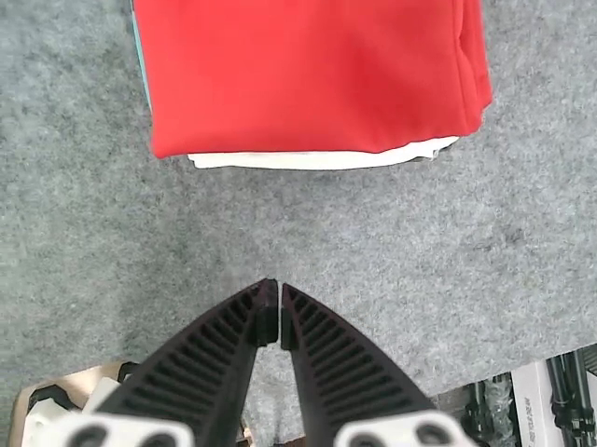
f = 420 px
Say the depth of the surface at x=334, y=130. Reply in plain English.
Roughly 182 mm.
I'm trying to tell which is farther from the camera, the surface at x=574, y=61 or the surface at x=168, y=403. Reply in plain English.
The surface at x=574, y=61, I'd say.
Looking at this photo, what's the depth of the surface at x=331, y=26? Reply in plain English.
Looks like 171 mm.
